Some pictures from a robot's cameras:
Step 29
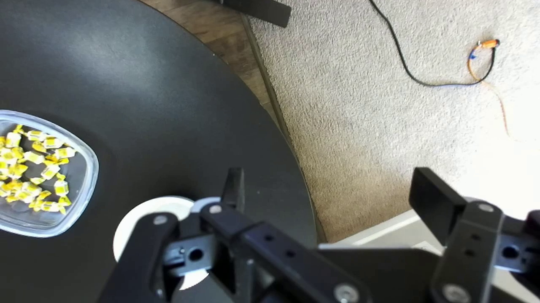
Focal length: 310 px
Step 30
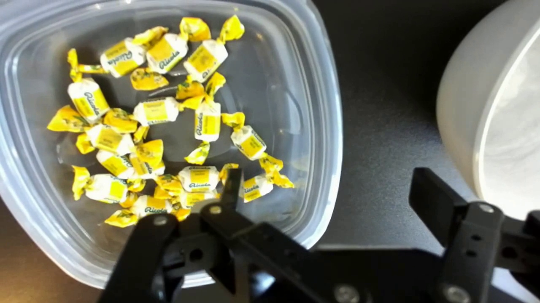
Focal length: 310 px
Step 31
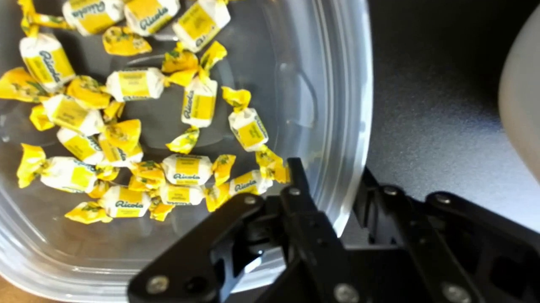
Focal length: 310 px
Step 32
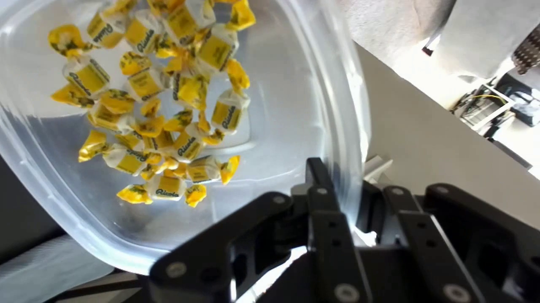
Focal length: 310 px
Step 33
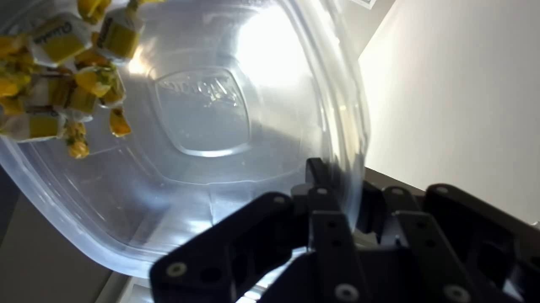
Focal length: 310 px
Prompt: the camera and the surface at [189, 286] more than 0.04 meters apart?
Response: yes

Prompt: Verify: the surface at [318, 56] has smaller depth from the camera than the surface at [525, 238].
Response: no

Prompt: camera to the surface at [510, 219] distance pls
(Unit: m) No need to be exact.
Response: Maybe 0.1 meters.

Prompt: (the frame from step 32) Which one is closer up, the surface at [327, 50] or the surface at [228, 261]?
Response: It's the surface at [228, 261].

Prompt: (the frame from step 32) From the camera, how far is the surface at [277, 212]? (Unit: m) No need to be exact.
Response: Estimated at 0.1 meters.

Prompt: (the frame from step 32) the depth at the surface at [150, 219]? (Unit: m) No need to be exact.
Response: Estimated at 0.2 meters.

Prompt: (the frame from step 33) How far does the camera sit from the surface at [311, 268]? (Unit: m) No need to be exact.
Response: 0.1 meters or so.

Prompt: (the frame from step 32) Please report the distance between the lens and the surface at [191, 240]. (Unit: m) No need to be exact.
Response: Approximately 0.1 meters.

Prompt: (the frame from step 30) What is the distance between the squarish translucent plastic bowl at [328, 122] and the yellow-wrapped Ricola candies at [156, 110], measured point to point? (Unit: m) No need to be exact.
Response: It comes to 0.1 meters.

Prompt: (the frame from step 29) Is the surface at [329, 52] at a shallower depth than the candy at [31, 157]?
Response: no

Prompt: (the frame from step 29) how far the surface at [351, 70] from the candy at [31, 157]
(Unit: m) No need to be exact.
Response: The distance is about 1.2 meters.

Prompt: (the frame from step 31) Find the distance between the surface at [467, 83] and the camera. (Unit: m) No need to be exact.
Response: It's 0.2 meters away.

